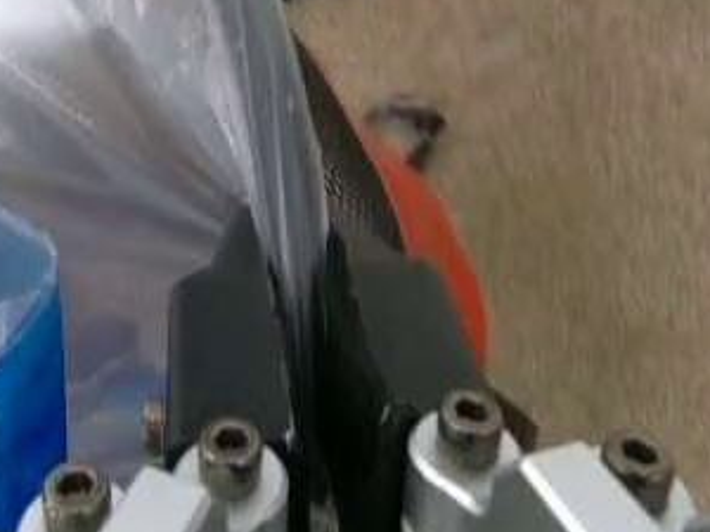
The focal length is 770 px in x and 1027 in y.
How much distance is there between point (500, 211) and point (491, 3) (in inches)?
4.81

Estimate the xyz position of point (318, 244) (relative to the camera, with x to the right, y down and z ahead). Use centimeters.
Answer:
(-0.6, -0.2, 12.1)

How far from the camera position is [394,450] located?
0.09m

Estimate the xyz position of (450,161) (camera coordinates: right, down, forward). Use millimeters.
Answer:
(63, -53, 542)

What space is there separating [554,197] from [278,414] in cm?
44.3

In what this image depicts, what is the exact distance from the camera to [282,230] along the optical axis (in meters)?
0.12

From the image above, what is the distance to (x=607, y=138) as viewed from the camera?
512mm

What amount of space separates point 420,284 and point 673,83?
0.44 meters

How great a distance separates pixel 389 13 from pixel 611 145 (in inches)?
7.01

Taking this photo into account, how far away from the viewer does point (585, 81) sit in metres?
0.53

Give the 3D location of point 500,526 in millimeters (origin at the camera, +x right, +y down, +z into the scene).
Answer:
(15, 20, 84)

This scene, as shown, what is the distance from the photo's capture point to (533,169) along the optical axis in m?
0.52

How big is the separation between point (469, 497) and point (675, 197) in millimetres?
439

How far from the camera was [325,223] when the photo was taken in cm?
12.3

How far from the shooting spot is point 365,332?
0.10 metres

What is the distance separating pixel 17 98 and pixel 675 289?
405mm

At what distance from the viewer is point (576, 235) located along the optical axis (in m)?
0.50

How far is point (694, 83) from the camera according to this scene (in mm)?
504
